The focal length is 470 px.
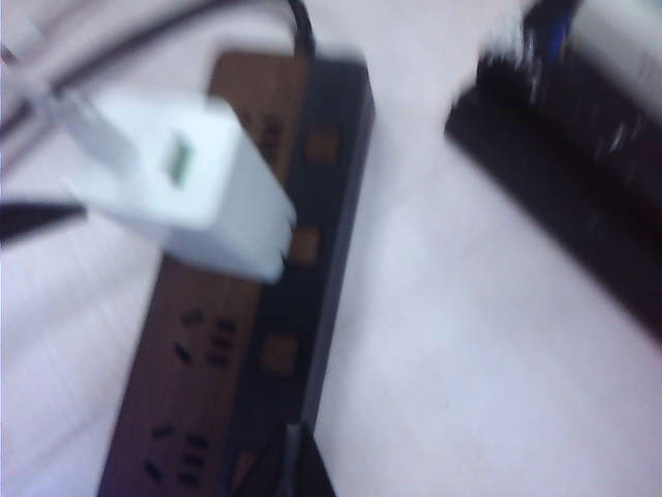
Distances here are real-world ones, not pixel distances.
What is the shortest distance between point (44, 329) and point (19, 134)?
11.3 cm

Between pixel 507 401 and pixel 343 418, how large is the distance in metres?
0.07

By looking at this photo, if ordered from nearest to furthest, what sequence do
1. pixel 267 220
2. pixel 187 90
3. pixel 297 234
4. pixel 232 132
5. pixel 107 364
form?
pixel 232 132 → pixel 267 220 → pixel 297 234 → pixel 107 364 → pixel 187 90

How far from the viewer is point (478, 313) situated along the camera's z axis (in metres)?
0.21

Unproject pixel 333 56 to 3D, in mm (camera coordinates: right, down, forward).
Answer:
(-2, -85, 211)

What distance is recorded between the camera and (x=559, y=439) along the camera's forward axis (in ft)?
0.63

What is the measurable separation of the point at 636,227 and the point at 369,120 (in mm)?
120

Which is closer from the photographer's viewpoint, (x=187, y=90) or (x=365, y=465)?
(x=365, y=465)

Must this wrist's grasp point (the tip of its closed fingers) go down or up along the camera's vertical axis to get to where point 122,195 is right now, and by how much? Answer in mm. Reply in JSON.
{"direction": "up", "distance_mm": 52}

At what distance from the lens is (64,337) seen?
0.766 ft

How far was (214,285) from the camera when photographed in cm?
19.5

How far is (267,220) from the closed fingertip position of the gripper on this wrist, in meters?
0.09

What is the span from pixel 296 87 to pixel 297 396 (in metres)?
0.13

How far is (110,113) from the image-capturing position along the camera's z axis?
138 mm

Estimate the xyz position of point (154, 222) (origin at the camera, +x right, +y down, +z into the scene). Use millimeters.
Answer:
(-52, -7, 133)

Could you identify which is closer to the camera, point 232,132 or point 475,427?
point 232,132

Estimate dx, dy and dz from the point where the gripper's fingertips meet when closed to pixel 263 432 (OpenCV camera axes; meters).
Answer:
(-0.019, 0.033, 0.084)

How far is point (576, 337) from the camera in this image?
0.660 ft

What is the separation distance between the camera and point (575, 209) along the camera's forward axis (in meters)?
0.18

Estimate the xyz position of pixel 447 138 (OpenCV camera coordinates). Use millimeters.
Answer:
(54, -53, 229)

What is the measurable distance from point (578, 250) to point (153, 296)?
0.572ft

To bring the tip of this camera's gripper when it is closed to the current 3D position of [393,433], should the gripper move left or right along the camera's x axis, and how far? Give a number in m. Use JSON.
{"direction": "right", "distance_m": 0.033}

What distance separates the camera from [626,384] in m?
0.19

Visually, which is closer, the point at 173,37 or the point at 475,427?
the point at 475,427

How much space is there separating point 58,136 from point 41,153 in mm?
13

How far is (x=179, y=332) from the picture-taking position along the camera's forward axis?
0.633 ft

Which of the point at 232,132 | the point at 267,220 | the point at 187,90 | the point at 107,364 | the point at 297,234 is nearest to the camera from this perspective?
the point at 232,132
